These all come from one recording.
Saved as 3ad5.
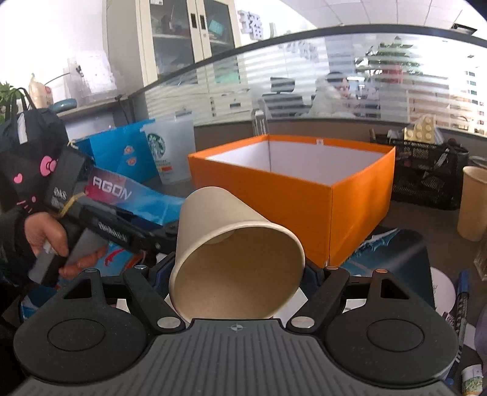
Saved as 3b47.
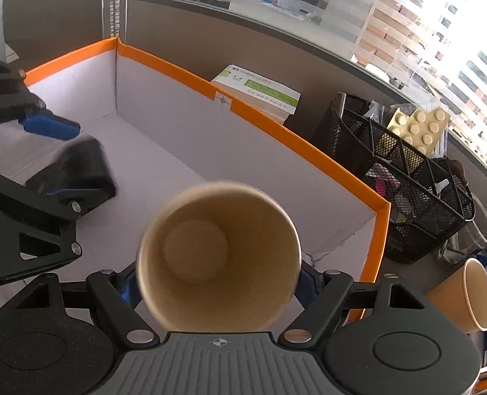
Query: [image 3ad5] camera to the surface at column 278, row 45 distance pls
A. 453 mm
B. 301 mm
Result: A
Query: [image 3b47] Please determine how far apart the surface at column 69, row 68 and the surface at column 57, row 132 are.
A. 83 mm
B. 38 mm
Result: A
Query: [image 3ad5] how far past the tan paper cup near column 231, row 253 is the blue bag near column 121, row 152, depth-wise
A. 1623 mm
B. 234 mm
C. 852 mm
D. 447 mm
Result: D
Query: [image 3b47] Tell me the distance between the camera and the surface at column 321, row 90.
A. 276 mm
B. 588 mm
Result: A
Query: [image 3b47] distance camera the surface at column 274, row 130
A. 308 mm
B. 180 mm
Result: B
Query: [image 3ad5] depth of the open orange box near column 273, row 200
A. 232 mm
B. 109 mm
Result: A
